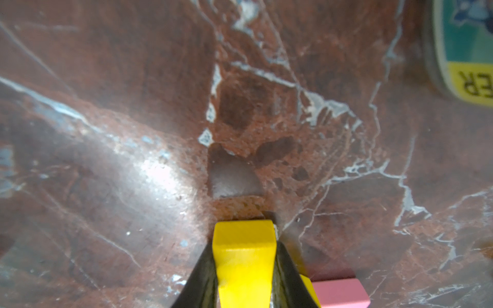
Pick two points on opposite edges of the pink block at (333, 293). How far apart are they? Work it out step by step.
Real size ≈ 3.7 cm
Edge pixels: (315, 293), (366, 293)
Apparent size = 366 - 315 = 51 px
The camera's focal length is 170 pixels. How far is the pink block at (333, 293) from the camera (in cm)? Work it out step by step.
Depth = focal length × real size / apparent size = 170 × 3.7 / 51 = 12.3 cm
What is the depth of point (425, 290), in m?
0.16
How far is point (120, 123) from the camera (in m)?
0.06
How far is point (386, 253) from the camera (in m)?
0.12
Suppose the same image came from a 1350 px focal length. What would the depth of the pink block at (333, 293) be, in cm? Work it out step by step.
Depth = focal length × real size / apparent size = 1350 × 3.7 / 51 = 97.9 cm
